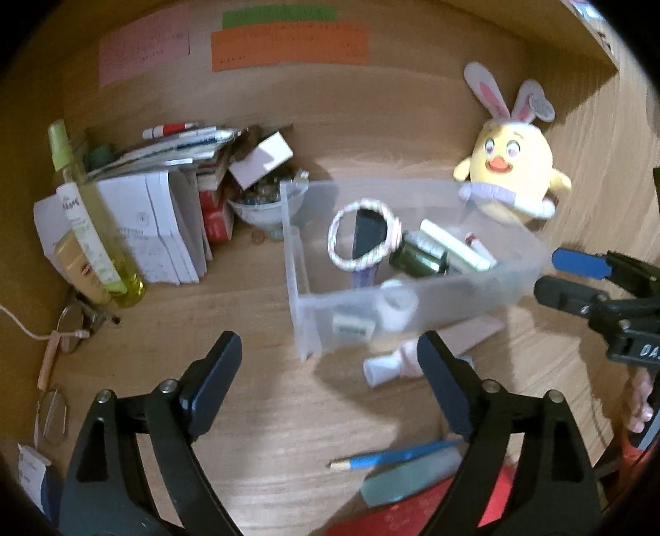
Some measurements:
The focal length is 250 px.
Question: How far apart, point to point, are the surface at (363, 236) and the surface at (250, 435)? Measure in cm.
Answer: Approx. 17.2 cm.

Question: How far back from the lens is the surface at (249, 57)? Measure in cm.
Answer: Approx. 23.1 cm.

Question: From where the camera is, is the surface at (366, 444) the more distant one compared to the surface at (255, 273)?
Answer: No.

